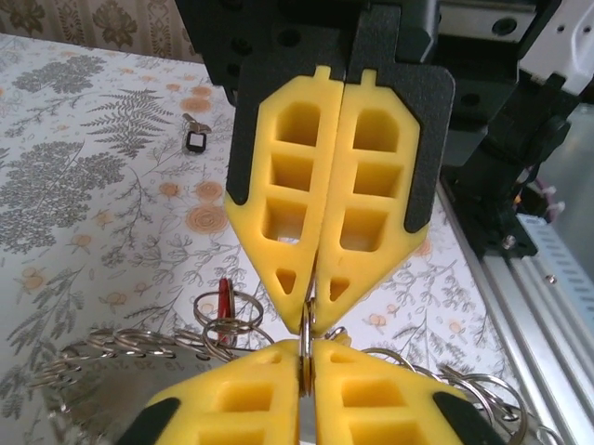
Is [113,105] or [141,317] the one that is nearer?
[141,317]

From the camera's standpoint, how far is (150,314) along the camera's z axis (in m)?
0.266

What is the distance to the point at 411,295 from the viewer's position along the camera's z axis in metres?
0.316

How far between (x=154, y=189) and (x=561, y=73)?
38.1 centimetres

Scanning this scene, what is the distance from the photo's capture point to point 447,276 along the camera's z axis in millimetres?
339

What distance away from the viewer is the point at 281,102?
0.089 meters

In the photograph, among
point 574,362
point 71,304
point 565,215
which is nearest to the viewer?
point 71,304

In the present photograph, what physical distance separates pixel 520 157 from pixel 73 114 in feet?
1.628

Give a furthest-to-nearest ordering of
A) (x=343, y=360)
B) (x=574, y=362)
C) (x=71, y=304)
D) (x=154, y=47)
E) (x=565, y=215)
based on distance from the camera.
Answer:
(x=154, y=47) → (x=565, y=215) → (x=574, y=362) → (x=71, y=304) → (x=343, y=360)

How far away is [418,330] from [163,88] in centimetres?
45.1

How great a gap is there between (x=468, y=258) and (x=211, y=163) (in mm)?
289

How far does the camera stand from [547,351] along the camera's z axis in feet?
0.974

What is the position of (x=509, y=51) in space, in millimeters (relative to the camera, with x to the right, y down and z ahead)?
(63, -51, 106)

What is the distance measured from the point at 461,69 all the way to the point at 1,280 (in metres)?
0.324

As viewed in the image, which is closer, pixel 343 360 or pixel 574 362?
pixel 343 360

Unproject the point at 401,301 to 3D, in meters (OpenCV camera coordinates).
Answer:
(0.090, 0.068, 0.310)

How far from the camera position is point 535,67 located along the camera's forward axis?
0.315m

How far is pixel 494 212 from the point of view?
398 mm

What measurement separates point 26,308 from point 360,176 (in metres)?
0.273

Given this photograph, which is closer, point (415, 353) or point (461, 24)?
point (461, 24)

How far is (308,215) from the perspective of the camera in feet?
0.289

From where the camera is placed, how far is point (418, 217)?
0.086 metres

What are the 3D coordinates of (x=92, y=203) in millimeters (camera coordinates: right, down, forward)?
(-189, -17, 334)
